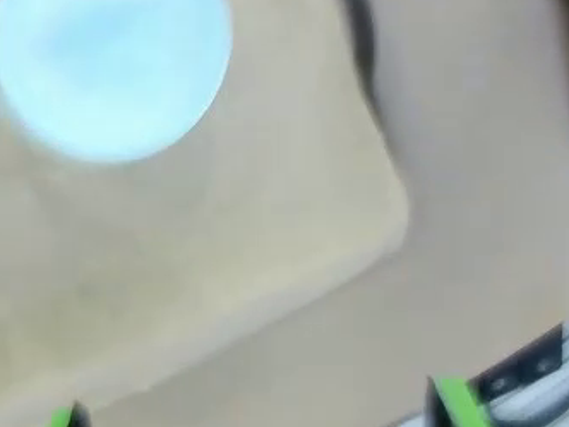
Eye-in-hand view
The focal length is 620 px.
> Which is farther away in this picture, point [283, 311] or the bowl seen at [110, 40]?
point [283, 311]
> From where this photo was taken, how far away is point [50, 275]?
33.9 cm
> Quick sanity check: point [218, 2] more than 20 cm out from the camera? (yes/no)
yes
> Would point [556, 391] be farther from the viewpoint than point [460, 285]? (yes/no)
yes
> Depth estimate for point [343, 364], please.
42.3 cm
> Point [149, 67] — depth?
28.3 cm
